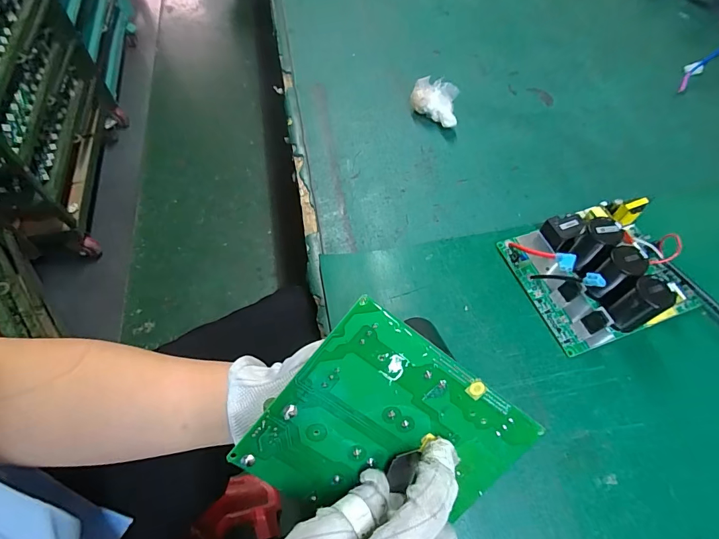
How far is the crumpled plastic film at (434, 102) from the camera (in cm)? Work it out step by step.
Edge pixels: (442, 78), (442, 127)
Actual size ≈ 5.9 cm
Size in pixels = 127 − 78 = 49 px
Focal length ≈ 400 px
Depth = focal length × actual size ÷ size in pixels = 400 × 5.9 ÷ 49 = 48.2 cm
